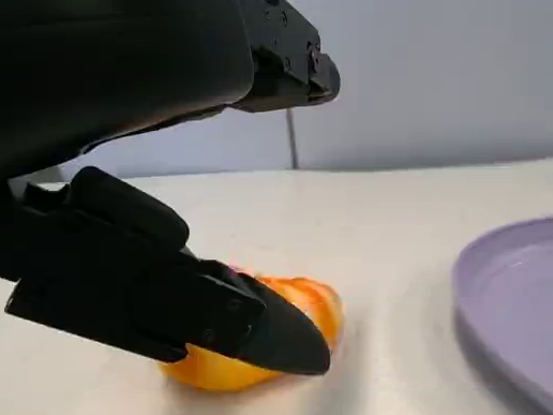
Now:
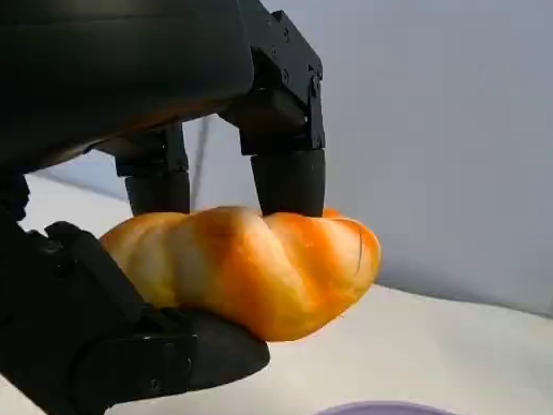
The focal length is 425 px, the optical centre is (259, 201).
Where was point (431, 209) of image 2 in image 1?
[504, 83]
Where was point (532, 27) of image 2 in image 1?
out of view
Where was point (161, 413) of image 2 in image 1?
[354, 280]
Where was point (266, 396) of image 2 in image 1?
[424, 253]
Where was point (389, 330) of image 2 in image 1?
[502, 192]
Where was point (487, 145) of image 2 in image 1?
[540, 5]
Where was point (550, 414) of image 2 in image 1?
out of view
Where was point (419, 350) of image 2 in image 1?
[534, 197]
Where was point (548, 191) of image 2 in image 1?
out of view
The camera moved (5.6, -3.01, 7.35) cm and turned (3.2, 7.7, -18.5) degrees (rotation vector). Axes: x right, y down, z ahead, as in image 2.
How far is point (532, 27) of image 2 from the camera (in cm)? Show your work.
In image 1: out of view, so can't triangulate
Estimated depth ≈ 35.3 cm
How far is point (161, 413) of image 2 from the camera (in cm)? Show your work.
In image 1: (354, 280)
Lens distortion: small
With the camera's turn undone = (354, 280) rotated by (-3.2, -7.7, 18.5) degrees = (264, 320)
Disparity in x = 264 − 161 = 103 px
Pixels from centre = 264 − 259 = 5 px
Depth = (focal length × move right − pixels from centre × move ahead) / disparity = (425 × 5.6 − 5 × 7.35) / 103 = (2380 − 36.75) / 103 = 2343.25 / 103 = 22.8 cm
